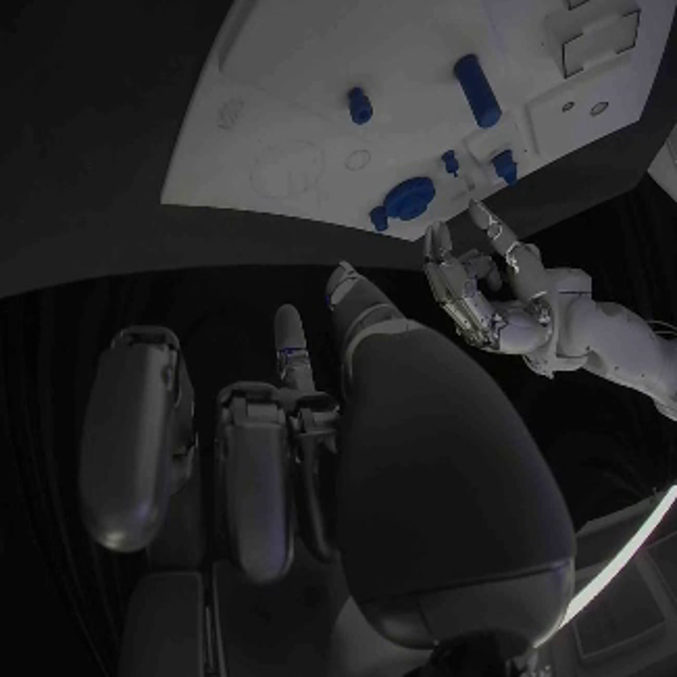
Estimate the camera's range to the surface at x=340, y=188. (in mm) No need to be exact.
262
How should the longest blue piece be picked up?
Grip it across its middle
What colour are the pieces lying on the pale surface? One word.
Blue
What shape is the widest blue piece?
Round and disc-like
Which of the surface at x=282, y=146 and the surface at x=405, y=190 is the camera farther from?
surface at x=405, y=190
the spot at x=411, y=198 vs the board at x=301, y=71, which is further away
spot at x=411, y=198
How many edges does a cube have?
A cube has twelve edges.
